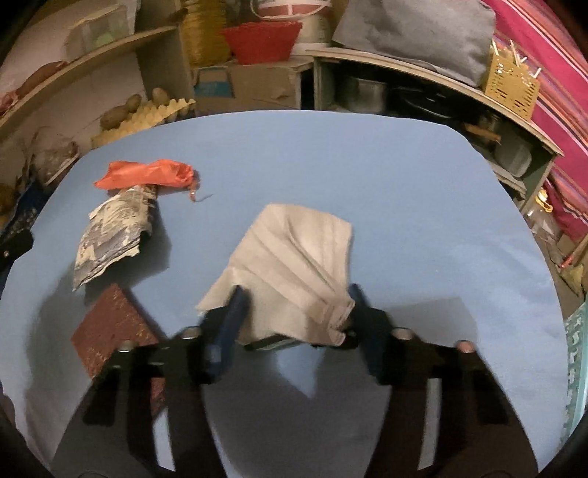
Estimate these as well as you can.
1. Work out how far point [128, 326] is from the camera's viewpoint. No need to be exact.
about 0.10 meters
2. Is point [478, 284] more remote from the camera than point [365, 201]?
no
3. Where along the depth axis is point [165, 141], counting from the camera? No need to be exact.
about 0.25 meters
4. Which one is more distant from the lens: point [281, 66] or point [381, 255]?
point [281, 66]
5. Point [403, 384] — depth? No need to be exact.
about 0.05 meters
